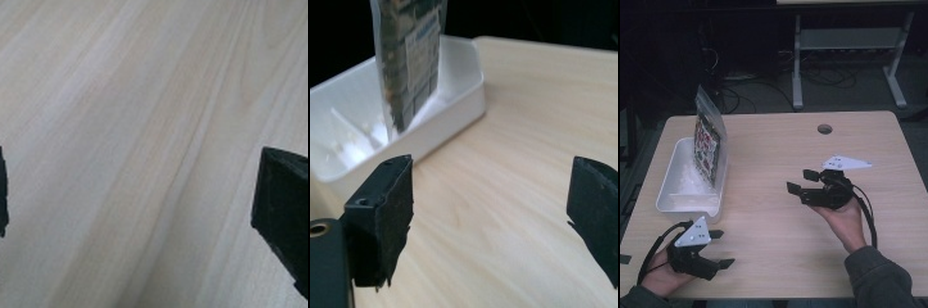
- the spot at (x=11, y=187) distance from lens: 151 mm
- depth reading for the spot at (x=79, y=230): 147 mm
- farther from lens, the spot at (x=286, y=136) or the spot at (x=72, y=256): The spot at (x=286, y=136)
